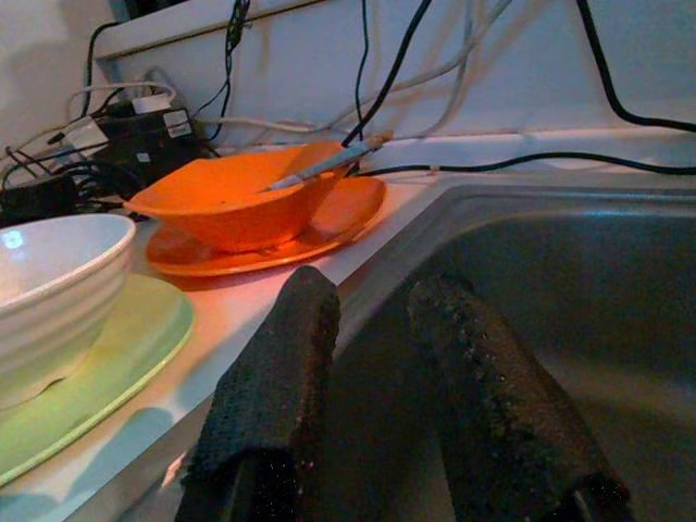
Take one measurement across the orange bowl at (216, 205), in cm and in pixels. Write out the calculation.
Actual size: about 12.9 cm
Opposite edges: (150, 215), (330, 190)
Size in pixels = sqrt((330 - 150)^2 + (215 - 190)^2) = 182 px
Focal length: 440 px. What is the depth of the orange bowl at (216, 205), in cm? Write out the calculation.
Depth = focal length * actual size / size in pixels = 440 * 12.9 / 182 = 31.2 cm
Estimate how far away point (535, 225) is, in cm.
34.4
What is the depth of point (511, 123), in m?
0.424
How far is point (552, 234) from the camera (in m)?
0.342
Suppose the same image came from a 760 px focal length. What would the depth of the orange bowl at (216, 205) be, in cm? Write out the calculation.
Depth = focal length * actual size / size in pixels = 760 * 12.9 / 182 = 53.9 cm
